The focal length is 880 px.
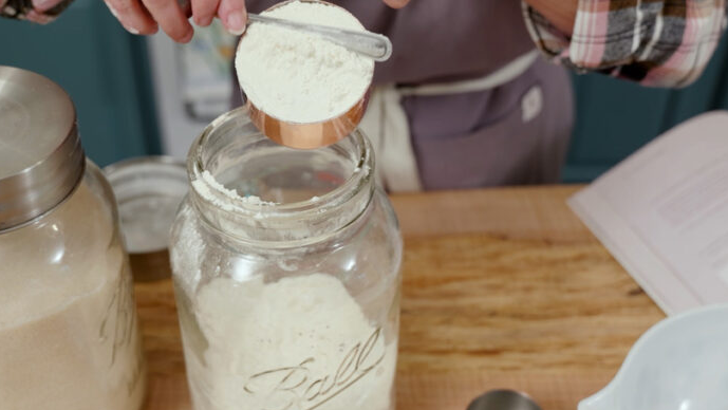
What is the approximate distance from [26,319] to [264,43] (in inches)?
9.7

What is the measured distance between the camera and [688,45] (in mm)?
924

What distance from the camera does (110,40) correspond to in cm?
197

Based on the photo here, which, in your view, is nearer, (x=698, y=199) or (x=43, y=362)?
(x=43, y=362)

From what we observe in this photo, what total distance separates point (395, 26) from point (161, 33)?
984 mm

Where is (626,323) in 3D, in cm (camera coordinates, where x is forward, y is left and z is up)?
(85, -26, -12)

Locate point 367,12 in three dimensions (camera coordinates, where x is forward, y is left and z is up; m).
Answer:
(1.01, 0.00, 0.22)

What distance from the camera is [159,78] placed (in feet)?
6.70

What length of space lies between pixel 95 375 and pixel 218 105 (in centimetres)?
146

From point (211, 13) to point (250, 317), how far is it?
0.23 meters

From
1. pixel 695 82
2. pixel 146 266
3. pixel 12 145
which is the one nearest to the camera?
pixel 12 145

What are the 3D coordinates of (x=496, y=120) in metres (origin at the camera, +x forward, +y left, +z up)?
(1.16, -0.18, 0.11)

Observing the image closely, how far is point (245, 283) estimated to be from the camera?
2.04 feet

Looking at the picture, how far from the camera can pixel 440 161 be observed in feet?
3.76

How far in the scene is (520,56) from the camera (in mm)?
1132

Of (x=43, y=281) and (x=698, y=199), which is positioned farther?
(x=698, y=199)

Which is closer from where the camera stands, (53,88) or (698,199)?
(53,88)

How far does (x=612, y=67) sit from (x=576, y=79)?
117 centimetres

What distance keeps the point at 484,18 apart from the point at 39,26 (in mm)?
1272

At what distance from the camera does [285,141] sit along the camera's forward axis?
581 millimetres

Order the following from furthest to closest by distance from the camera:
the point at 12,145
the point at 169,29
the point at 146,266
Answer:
the point at 146,266 > the point at 169,29 > the point at 12,145

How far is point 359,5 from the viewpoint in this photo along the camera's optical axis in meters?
1.01

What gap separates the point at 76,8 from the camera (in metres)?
1.91
